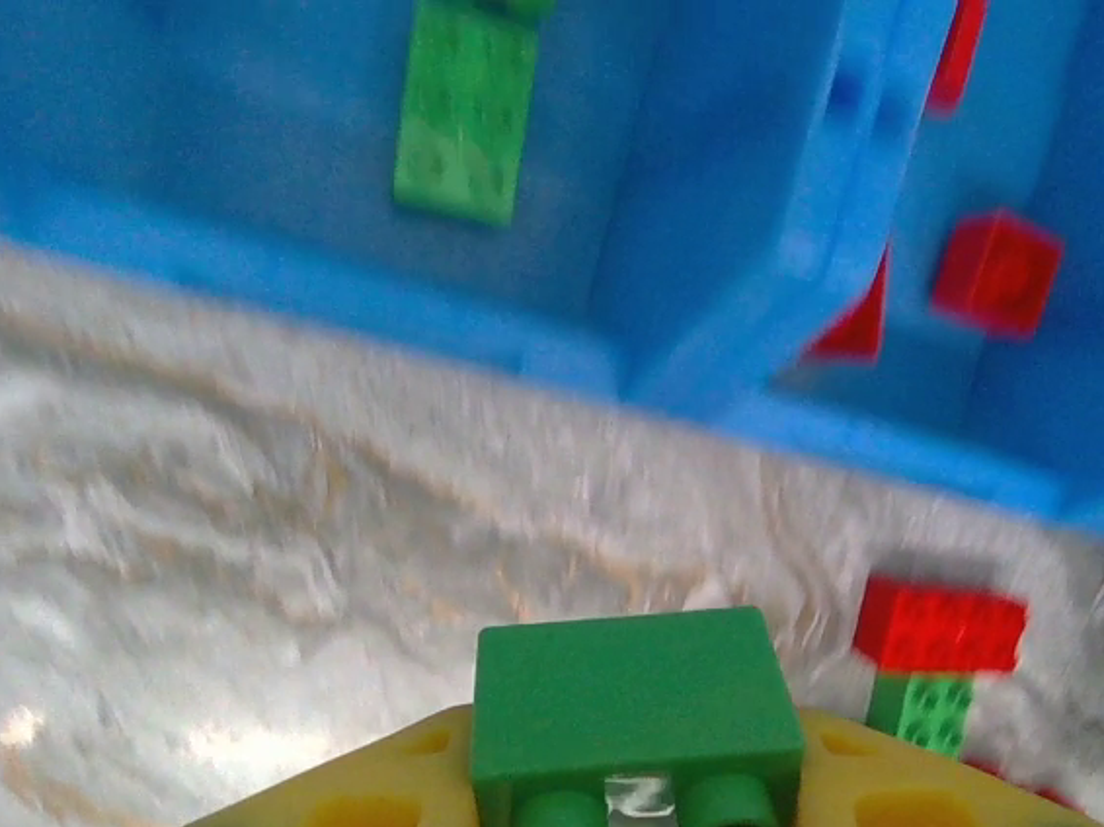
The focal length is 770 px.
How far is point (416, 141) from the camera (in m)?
0.196
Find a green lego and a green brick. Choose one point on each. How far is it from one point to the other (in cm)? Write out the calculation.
Green lego: pixel (471, 57), depth ≈ 19.7 cm
Green brick: pixel (675, 697), depth ≈ 7.8 cm
Gap across the image ≈ 13.8 cm
Depth gap = 19.7 − 7.8 = 11.9 cm
Straight-line distance = √(gap across the image² + depth gap²) = √(13.8² + 11.9²) = 18.2 cm
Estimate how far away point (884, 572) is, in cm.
29.6
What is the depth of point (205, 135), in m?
0.198
